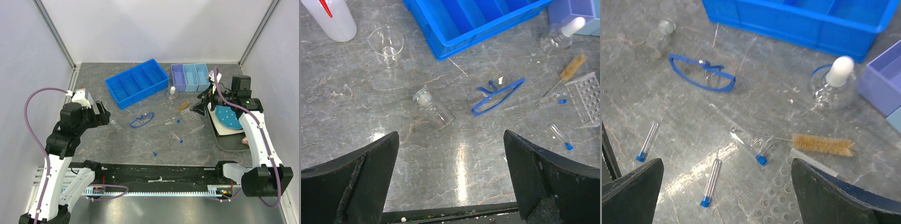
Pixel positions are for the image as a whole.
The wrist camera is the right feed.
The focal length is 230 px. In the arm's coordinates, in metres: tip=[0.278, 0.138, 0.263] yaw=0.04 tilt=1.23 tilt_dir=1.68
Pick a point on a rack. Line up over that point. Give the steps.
Rack: at (786, 204)
Going straight down, the gripper lands at: (755, 198)
Error right in the picture: about 0.050 m
Error up in the picture: about -0.011 m
Picture right, in the arm's axes = (cos(yaw), sin(yaw)) = (cos(0.04), sin(0.04)) = (0.999, 0.040)
Picture up, in the arm's axes = (-sin(yaw), cos(yaw)) = (-0.040, 0.999)
Move = error right * picture right + error up * picture up = 0.050 * (0.999, 0.040) + (-0.011) * (-0.040, 0.999) = (0.050, -0.009) m
New position = tip + move = (0.278, 0.138) + (0.050, -0.009) = (0.328, 0.129) m
Length of the move = sqrt(0.050^2 + (-0.009)^2) = 0.051 m
Lined up to begin with (within 0.02 m)? 0.051 >= 0.02, so no
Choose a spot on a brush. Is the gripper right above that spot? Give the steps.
Brush: at (823, 144)
Going straight down, the gripper lands at: (755, 198)
Error right in the picture: about 0.114 m
Error up in the picture: about 0.078 m
Picture right, in the arm's axes = (cos(yaw), sin(yaw)) = (cos(0.04), sin(0.04)) = (0.999, 0.040)
Picture up, in the arm's axes = (-sin(yaw), cos(yaw)) = (-0.040, 0.999)
Move = error right * picture right + error up * picture up = 0.114 * (0.999, 0.040) + 0.078 * (-0.040, 0.999) = (0.111, 0.082) m
New position = tip + move = (0.278, 0.138) + (0.111, 0.082) = (0.389, 0.220) m
Length of the move = sqrt(0.111^2 + 0.082^2) = 0.138 m
Lined up (within 0.02 m)? 0.138 >= 0.02, so no
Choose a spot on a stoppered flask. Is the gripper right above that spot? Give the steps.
Stoppered flask: at (834, 84)
Going straight down, the gripper lands at: (755, 198)
Error right in the picture: about 0.131 m
Error up in the picture: about 0.155 m
Picture right, in the arm's axes = (cos(yaw), sin(yaw)) = (cos(0.04), sin(0.04)) = (0.999, 0.040)
Picture up, in the arm's axes = (-sin(yaw), cos(yaw)) = (-0.040, 0.999)
Move = error right * picture right + error up * picture up = 0.131 * (0.999, 0.040) + 0.155 * (-0.040, 0.999) = (0.125, 0.160) m
New position = tip + move = (0.278, 0.138) + (0.125, 0.160) = (0.403, 0.298) m
Length of the move = sqrt(0.125^2 + 0.160^2) = 0.203 m
Lined up (within 0.02 m)? 0.203 >= 0.02, so no
